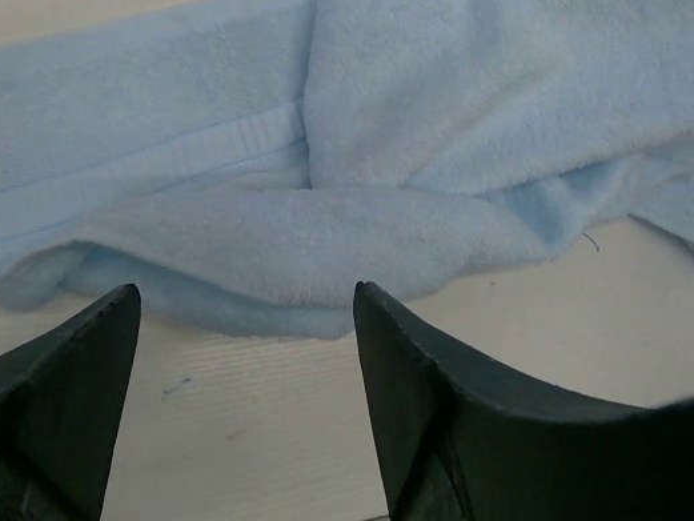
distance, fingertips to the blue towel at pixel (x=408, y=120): 6.0 inches
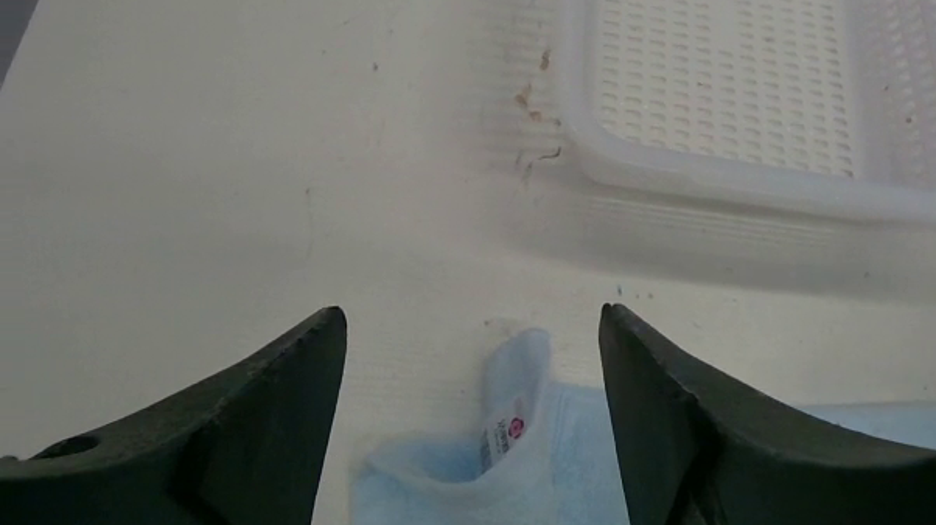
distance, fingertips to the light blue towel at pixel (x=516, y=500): 5.1 inches
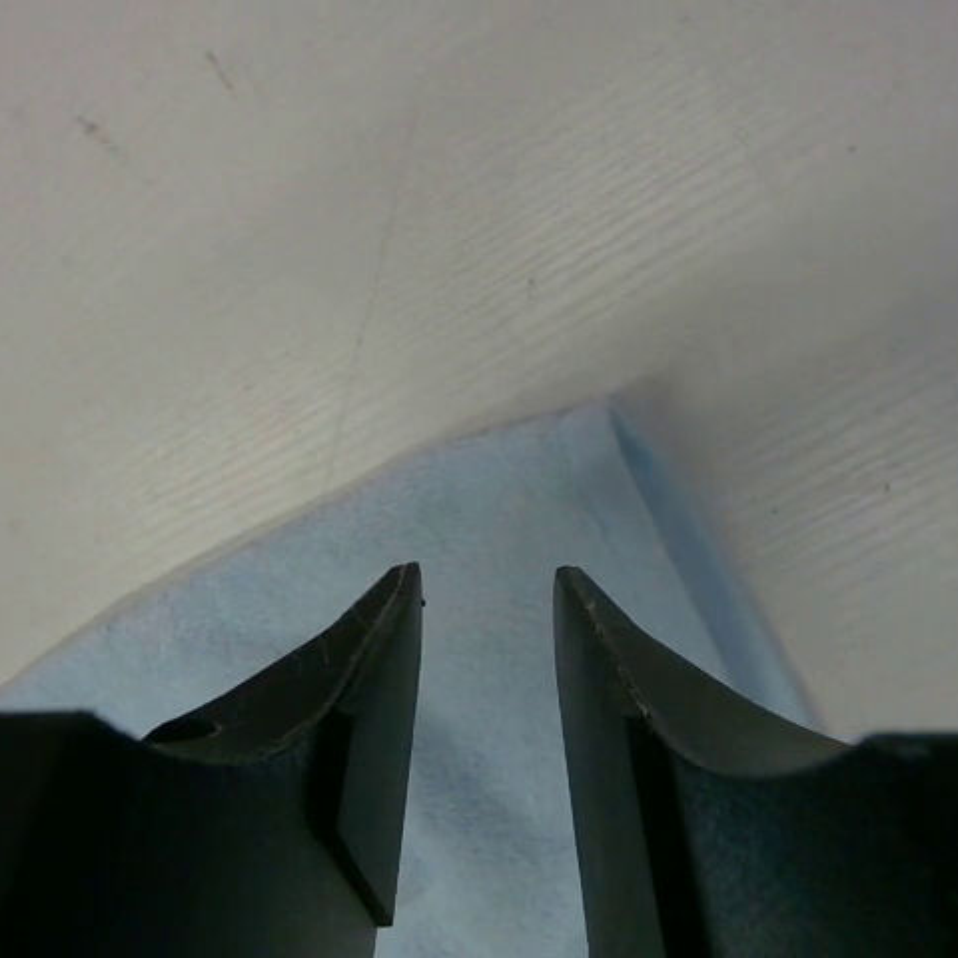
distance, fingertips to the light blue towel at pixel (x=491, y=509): 2.5 inches
